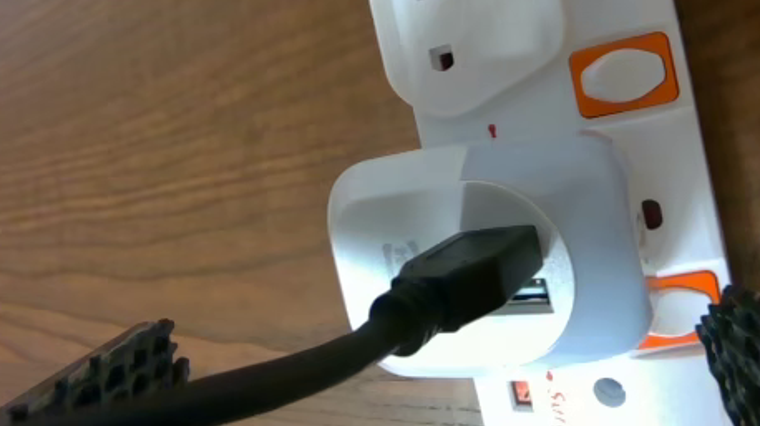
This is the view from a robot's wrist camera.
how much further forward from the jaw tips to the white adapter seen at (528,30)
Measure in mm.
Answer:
50 millimeters
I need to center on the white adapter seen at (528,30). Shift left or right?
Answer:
right
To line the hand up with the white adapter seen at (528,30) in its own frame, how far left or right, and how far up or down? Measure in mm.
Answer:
right by 24 millimeters, up by 46 millimeters
